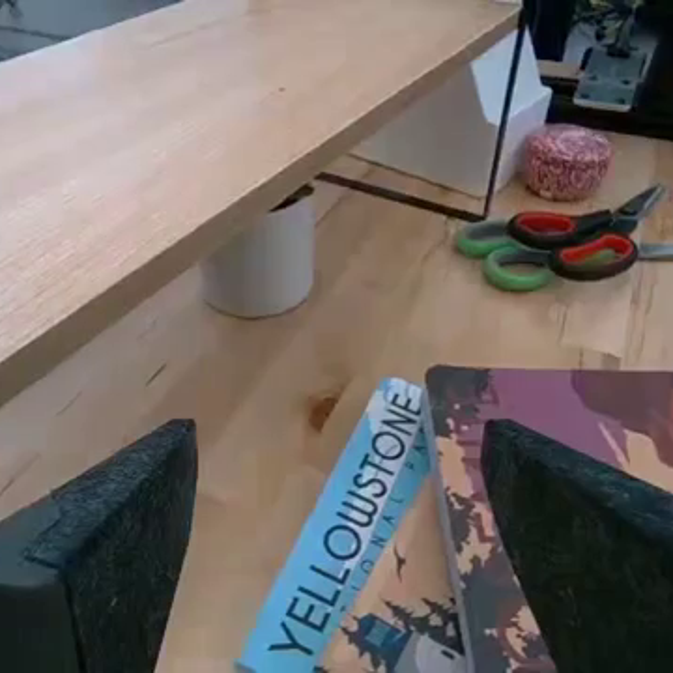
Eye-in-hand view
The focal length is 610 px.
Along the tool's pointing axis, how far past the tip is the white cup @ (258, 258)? 25.2 cm
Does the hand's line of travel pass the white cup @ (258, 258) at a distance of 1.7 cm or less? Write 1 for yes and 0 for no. 0
